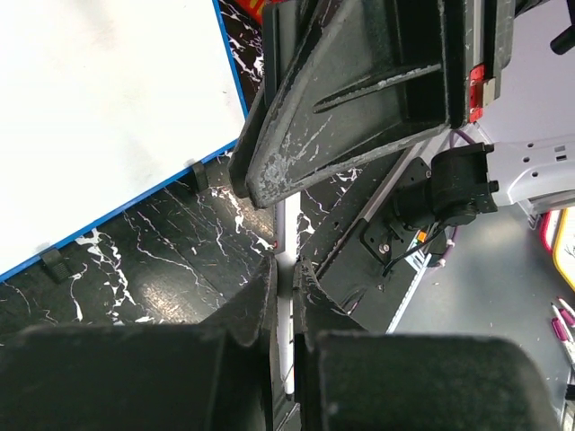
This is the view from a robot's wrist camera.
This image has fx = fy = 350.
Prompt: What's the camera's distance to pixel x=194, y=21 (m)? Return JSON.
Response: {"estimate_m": 0.32}

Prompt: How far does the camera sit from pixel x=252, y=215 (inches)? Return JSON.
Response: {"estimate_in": 16}

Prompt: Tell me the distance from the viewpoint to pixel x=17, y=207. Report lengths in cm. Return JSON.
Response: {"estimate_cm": 26}

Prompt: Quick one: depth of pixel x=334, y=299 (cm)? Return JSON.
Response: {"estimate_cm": 10}

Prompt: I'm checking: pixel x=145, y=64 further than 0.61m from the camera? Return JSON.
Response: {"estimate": false}

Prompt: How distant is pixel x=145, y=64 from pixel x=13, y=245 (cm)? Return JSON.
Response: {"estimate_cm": 18}

